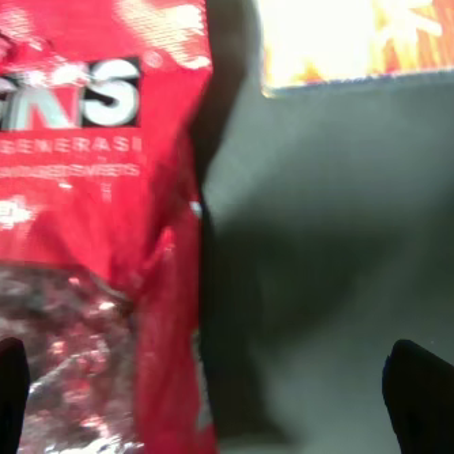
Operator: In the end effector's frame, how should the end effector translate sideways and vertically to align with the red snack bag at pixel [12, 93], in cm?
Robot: 5.0 cm left; 4.8 cm up
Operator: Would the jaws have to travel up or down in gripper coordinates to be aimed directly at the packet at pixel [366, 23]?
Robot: up
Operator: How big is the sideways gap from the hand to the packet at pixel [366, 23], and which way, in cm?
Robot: 3.8 cm right
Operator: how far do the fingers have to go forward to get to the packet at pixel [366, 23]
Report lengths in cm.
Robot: 3.8 cm
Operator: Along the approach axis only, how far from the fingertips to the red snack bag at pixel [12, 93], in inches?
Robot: 1.9 in
